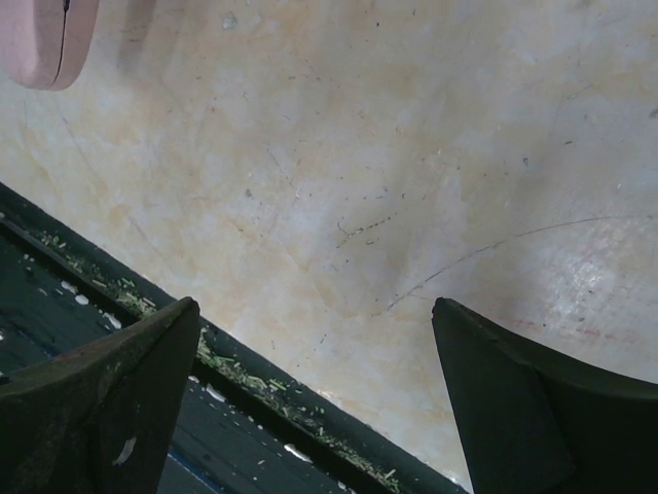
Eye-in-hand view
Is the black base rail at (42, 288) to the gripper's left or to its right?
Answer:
Left, no doubt.
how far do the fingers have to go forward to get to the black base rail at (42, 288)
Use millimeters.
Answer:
Roughly 94 mm ahead of the tips.
